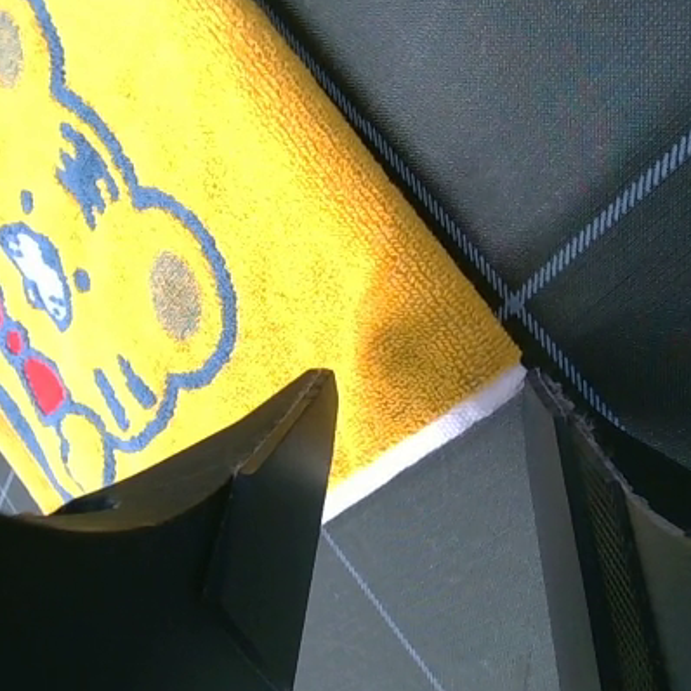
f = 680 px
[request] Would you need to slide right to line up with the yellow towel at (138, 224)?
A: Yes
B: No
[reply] B
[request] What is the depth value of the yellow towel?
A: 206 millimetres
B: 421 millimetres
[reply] A
